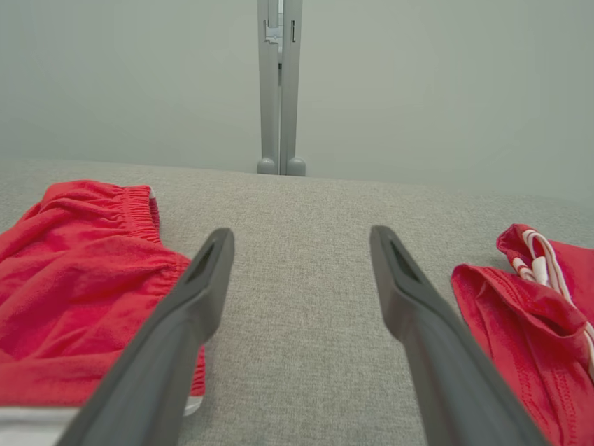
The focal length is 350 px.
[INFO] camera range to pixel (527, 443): 2.1 in
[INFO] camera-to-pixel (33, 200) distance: 12.7 in
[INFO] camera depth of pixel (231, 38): 20.1 in
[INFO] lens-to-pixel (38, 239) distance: 7.9 in
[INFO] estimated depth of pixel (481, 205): 14.4 in
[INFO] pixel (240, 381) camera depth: 7.2 in
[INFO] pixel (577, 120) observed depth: 23.4 in
